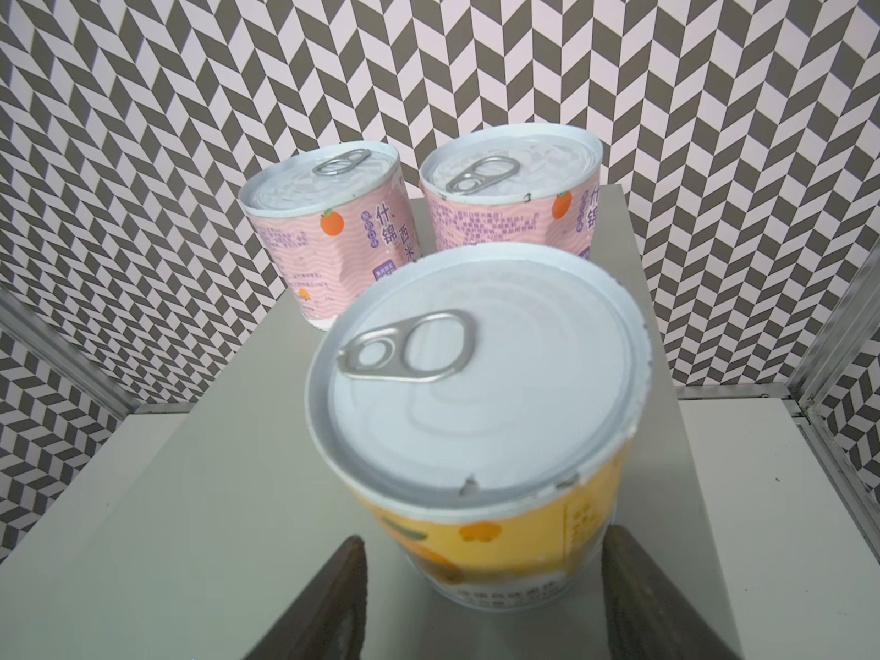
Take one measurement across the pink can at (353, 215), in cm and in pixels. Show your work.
Actual size ≈ 6.9 cm
Opposite edges: (274, 262), (404, 186)
Size in the image = √((404 − 274)² + (262 − 186)²) = 151 px
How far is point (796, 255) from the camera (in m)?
0.416
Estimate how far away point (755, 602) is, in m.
0.370
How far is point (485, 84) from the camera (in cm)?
33.9
